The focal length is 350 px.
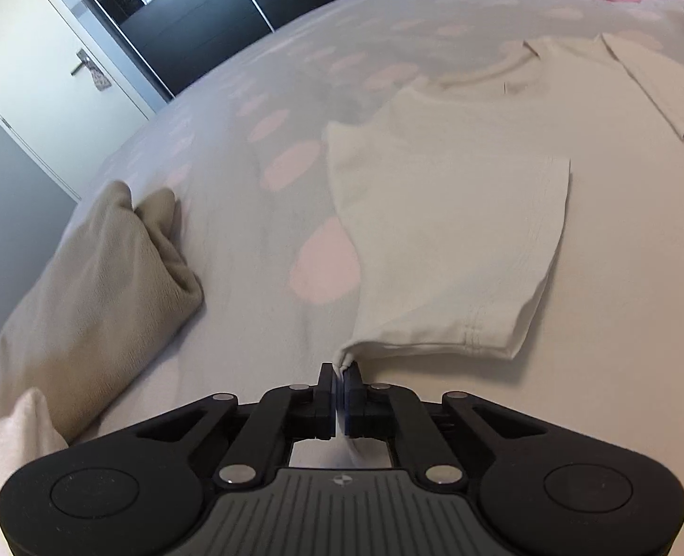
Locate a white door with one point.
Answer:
(33, 67)

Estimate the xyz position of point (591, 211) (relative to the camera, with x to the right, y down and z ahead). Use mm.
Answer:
(149, -40, 165)

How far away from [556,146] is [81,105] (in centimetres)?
236.1

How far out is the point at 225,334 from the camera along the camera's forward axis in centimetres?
23.4

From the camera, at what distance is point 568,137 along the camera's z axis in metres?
0.204

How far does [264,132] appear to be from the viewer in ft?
1.385

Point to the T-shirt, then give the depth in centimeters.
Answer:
(457, 218), 19.2 centimeters

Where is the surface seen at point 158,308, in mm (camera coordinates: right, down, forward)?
(-140, 23, 238)

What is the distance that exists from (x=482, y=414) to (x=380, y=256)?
13.2 cm

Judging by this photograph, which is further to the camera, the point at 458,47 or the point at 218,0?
the point at 218,0

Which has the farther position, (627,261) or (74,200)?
(74,200)

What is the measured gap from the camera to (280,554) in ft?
0.129

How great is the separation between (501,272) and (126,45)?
7.588 feet

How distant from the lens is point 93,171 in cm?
178.1

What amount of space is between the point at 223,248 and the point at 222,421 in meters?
0.237

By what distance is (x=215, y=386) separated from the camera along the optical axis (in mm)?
212

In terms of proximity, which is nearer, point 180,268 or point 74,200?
point 180,268

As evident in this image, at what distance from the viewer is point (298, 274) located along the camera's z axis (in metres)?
0.237

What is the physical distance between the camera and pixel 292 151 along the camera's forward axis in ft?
1.152
